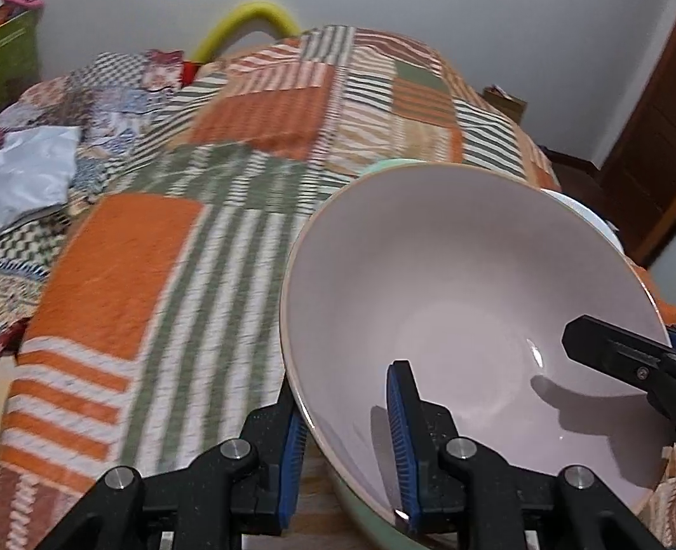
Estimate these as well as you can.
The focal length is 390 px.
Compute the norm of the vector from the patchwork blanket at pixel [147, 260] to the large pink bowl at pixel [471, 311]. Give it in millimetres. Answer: 254 millimetres
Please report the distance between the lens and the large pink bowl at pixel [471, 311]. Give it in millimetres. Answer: 171 millimetres
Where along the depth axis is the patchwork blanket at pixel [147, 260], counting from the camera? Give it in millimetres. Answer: 297 millimetres
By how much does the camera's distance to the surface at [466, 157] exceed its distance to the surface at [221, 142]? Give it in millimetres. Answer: 98 millimetres
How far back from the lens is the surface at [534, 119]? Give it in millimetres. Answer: 1842 millimetres
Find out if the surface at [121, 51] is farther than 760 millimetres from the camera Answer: yes
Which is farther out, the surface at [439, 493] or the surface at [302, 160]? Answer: the surface at [302, 160]
